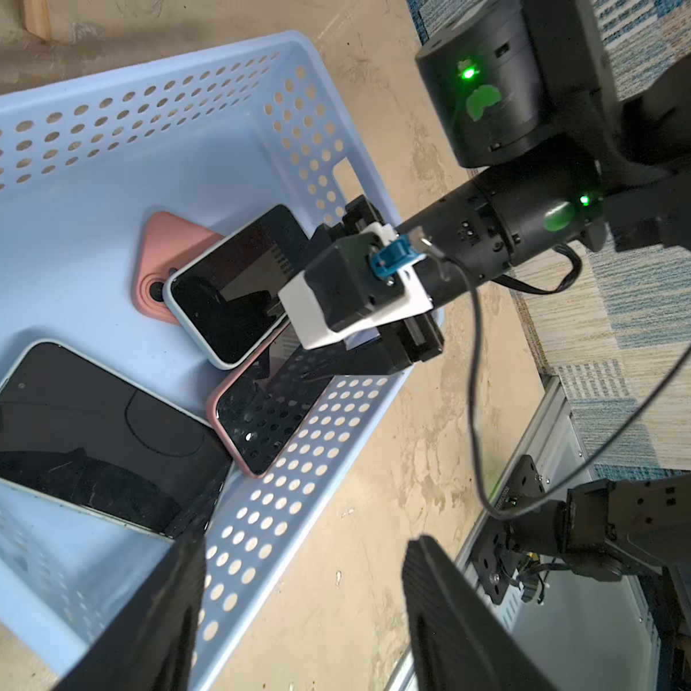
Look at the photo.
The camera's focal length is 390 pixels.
(1) Distance, please: fingertips to the phones at 98,431. No need to be exact.
Solution: Around 0.18 m to the phones at 98,431.
